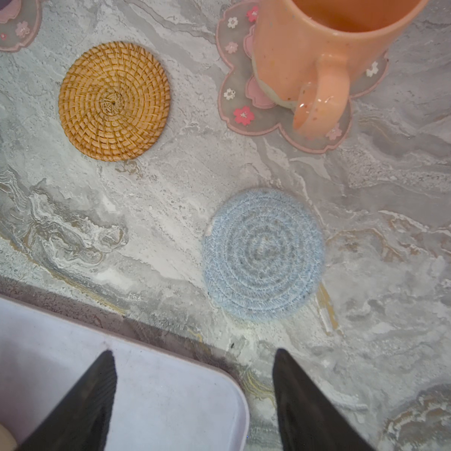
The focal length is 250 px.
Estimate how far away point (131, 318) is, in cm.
23.0
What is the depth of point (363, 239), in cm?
22.0
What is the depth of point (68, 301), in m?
0.235
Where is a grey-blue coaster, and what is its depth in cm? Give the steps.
Position in the image: (264, 249)
Edges: (202, 254), (324, 254)
Size in the image = 324 - 202 = 122 px
Real size ≈ 10.5 cm
Distance = focal length × real size / size in the image = 250 × 10.5 / 122 = 21.5 cm
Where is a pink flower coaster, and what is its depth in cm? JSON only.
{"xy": [251, 115], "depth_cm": 23.1}
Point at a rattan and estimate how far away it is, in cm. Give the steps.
Position in the image: (113, 104)
Edges: (103, 160), (124, 42)
Size in the image = √((124 - 103)² + (160 - 42)²) = 120 px
Real size ≈ 10.7 cm
Distance = focal length × real size / size in the image = 250 × 10.7 / 120 = 22.3 cm
